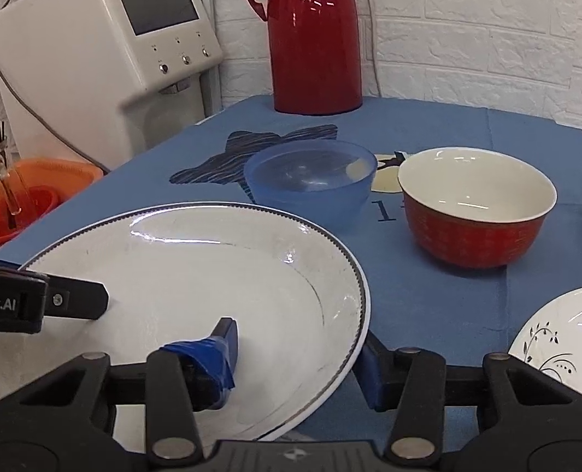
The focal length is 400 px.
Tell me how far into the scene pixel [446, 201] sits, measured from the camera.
289 millimeters
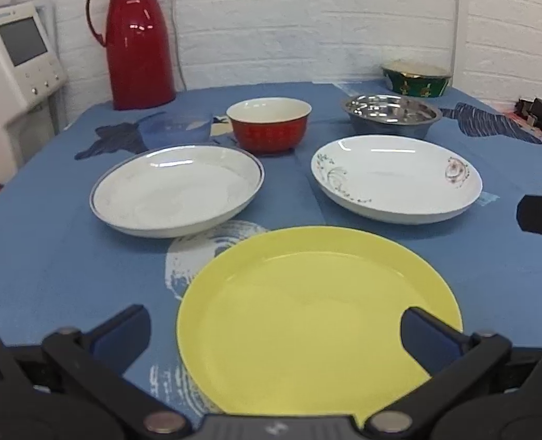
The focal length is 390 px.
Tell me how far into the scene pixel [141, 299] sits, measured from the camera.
277 millimeters
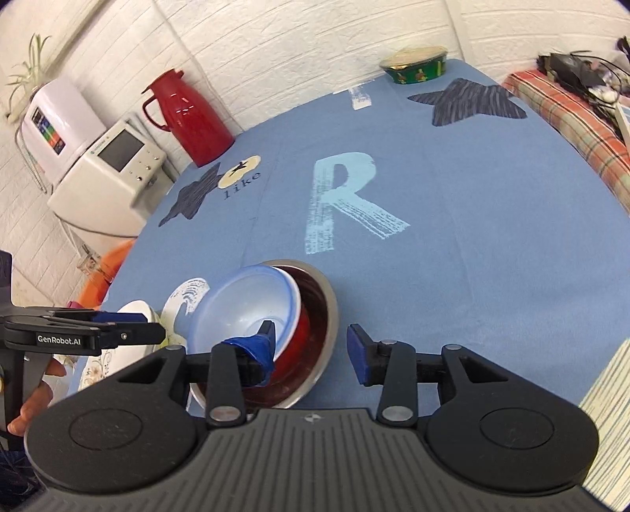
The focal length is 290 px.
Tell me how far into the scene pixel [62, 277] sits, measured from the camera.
844 millimeters
